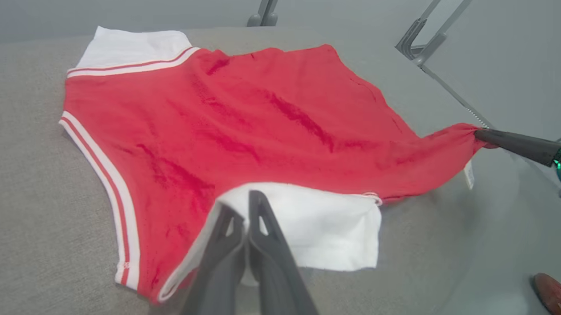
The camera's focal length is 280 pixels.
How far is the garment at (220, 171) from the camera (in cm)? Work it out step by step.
Real span ~ 35.0 cm
Edge pixels: (88, 159), (428, 190)
Span in the image = sqrt((428 - 88)**2 + (190 - 159)**2) = 341 px
Distance from the camera = focal length * real span / span in the image = 280 * 35.0 / 341 = 28.7 cm
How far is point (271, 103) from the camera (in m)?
0.344
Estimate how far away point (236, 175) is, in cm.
26.8
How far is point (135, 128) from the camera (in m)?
0.262
